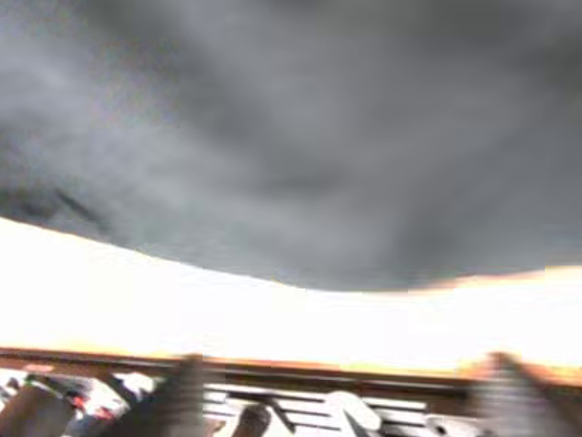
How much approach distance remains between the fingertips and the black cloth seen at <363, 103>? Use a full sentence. Ignoring sideways offset, the black cloth seen at <363, 103> is ahead of the fingertips along the gripper's axis by 121 millimeters.
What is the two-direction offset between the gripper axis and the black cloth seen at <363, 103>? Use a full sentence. To line the gripper up with the black cloth seen at <363, 103> in its own frame, it should move 1 millimeter to the right and 28 millimeters up.
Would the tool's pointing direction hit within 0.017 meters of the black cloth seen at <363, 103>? No
